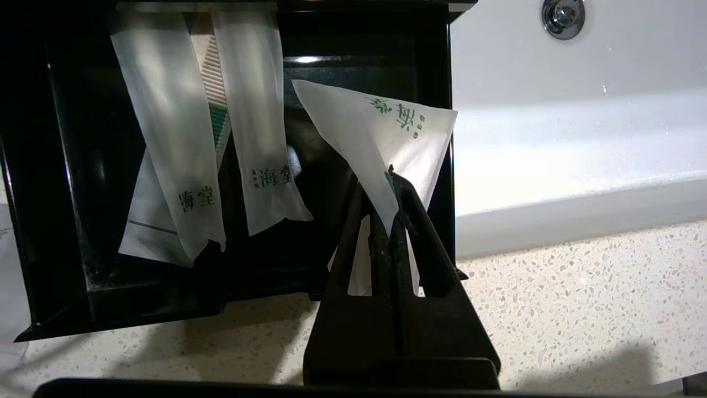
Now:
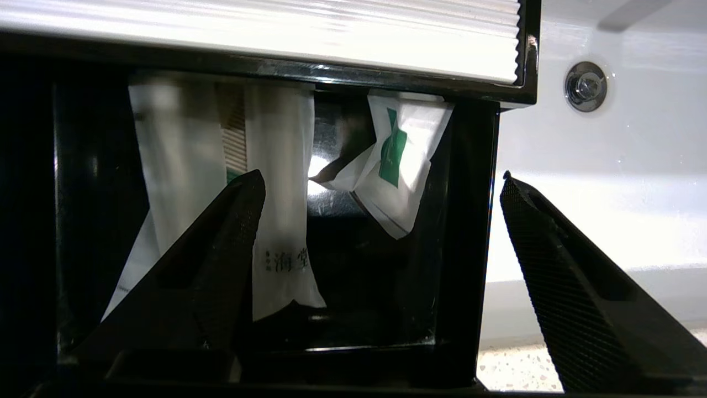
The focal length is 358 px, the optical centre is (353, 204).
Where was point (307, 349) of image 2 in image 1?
[305, 264]
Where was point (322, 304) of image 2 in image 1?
[310, 217]
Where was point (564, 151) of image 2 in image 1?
[545, 80]
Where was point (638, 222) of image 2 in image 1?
[626, 143]
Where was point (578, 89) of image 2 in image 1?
[555, 18]
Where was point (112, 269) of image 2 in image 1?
[121, 205]
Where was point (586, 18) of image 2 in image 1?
out of view
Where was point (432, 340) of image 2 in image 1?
hidden
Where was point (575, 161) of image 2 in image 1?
[557, 89]
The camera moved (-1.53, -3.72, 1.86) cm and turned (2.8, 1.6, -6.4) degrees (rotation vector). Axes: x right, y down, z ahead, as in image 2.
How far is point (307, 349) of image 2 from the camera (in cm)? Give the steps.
Same point in image 1: (305, 264)
Lens distortion: small
Corrected for the turn = (305, 264) rotated by (-2.8, -1.6, 6.4) degrees = (287, 276)
Parallax in y = 276 - 349 = -73 px
Pixels from centre = 276 - 204 = 72 px
Depth = (focal length * move down - pixels from centre * move ahead) / parallax = (358 * (-3.72) - 72 * 1.86) / (-73) = (-1331.76 - 133.92) / (-73) = -1465.68 / (-73) = 20.1 cm
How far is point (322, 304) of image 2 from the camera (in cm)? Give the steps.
Same point in image 1: (310, 217)
Lens distortion: small
Corrected for the turn = (310, 217) rotated by (-2.8, -1.6, 6.4) degrees = (298, 229)
Parallax in y = 229 - 304 = -75 px
Pixels from centre = 229 - 204 = 25 px
Depth = (focal length * move down - pixels from centre * move ahead) / parallax = (358 * (-3.72) - 25 * 1.86) / (-75) = (-1331.76 - 46.5) / (-75) = -1378.26 / (-75) = 18.4 cm
